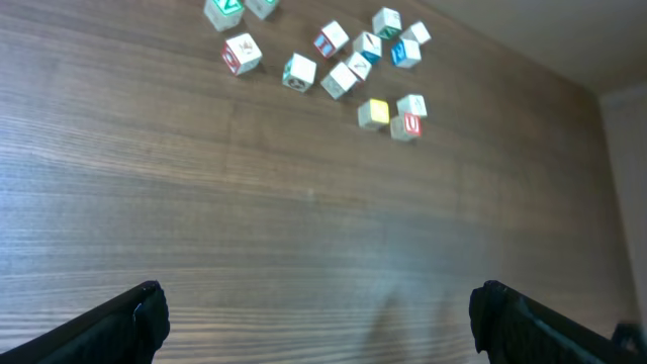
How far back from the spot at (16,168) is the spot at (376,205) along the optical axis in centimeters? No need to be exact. Roughly 17 centimetres.
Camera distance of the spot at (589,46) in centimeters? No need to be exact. 69 centimetres, roughly.
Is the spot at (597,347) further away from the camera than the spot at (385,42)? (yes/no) no
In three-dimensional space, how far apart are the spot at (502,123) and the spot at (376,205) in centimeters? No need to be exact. Estimated: 36 centimetres.
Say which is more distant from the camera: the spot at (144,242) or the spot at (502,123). It's the spot at (502,123).
